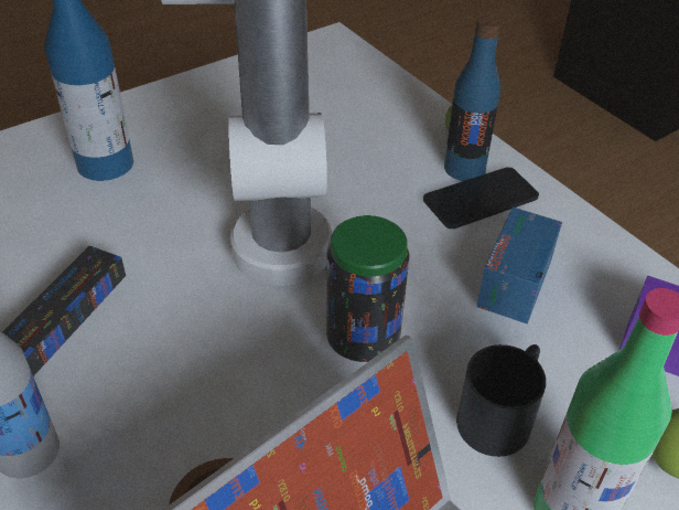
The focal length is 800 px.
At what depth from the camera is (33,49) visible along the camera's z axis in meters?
2.73

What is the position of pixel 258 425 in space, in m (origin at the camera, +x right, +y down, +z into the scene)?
(-0.083, 0.175, 0.829)

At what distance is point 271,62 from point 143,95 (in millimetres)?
499

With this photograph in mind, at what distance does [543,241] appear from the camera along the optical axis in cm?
93.4

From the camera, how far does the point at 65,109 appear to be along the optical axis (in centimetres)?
103.2

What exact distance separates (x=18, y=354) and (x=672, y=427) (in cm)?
61.0

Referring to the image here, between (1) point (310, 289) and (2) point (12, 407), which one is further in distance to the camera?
(1) point (310, 289)

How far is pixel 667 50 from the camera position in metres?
2.27

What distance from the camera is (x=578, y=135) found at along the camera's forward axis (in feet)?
8.07

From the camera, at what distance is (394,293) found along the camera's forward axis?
2.679 ft

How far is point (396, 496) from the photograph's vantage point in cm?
70.6

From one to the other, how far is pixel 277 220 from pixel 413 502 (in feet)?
1.18

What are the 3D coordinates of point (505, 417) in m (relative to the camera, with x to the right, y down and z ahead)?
(0.159, 0.156, 0.757)

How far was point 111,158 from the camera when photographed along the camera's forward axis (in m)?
1.08

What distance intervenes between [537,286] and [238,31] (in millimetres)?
421

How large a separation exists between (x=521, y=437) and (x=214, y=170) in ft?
1.88

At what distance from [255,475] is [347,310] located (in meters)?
0.26

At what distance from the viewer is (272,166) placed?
86.1 cm

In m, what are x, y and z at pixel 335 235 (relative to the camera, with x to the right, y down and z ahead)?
(-0.004, -0.020, 0.813)
